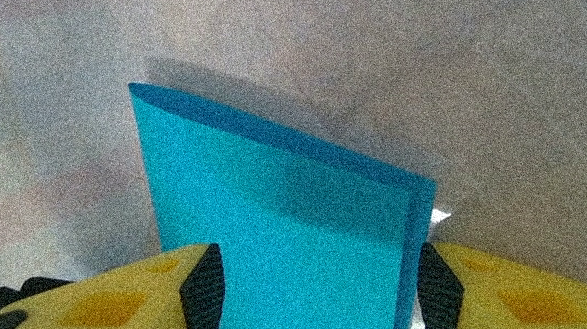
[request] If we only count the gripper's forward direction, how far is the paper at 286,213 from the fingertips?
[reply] 0.7in
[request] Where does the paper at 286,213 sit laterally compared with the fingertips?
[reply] 0.3in left
